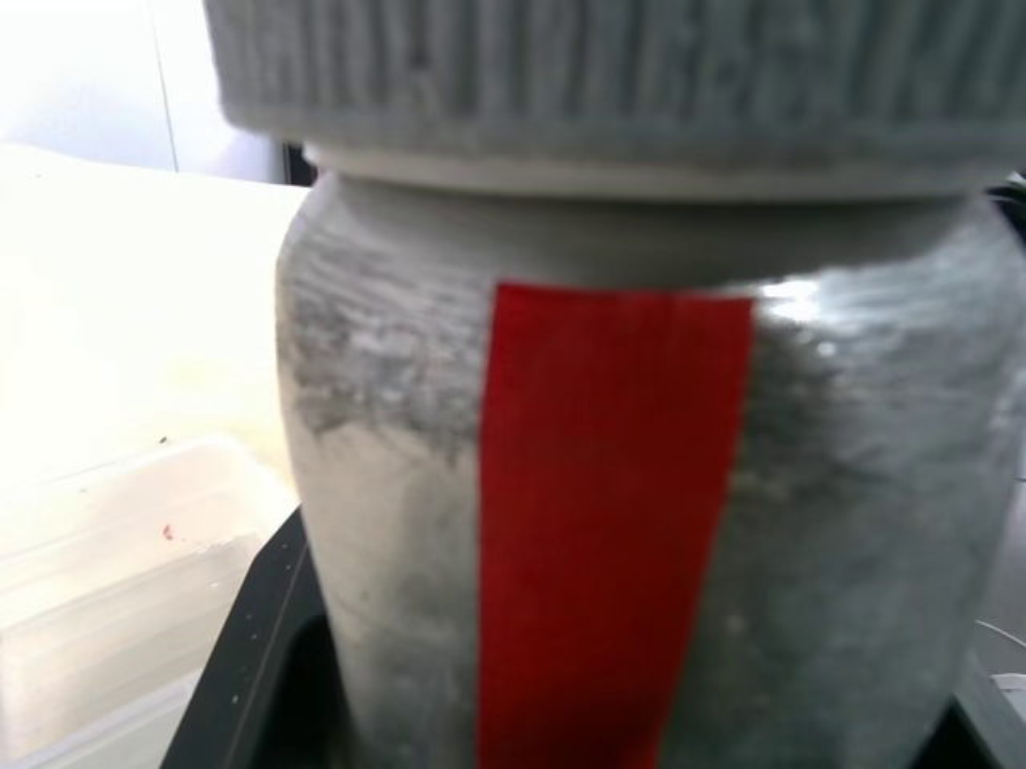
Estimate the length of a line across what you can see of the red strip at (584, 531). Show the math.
Real span ≈ 2.0 cm
Edge pixels: (480, 523), (712, 542)
Span in the image = √((712 − 480)² + (542 − 523)²) = 233 px
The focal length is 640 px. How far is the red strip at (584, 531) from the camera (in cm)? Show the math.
Distance = focal length × real span / span in the image = 640 × 2.0 / 233 = 5.5 cm
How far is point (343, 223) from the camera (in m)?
0.06
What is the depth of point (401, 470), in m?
0.06
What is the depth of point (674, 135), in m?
0.05
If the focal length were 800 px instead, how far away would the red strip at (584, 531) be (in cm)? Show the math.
Distance = focal length × real span / span in the image = 800 × 2.0 / 233 = 6.9 cm
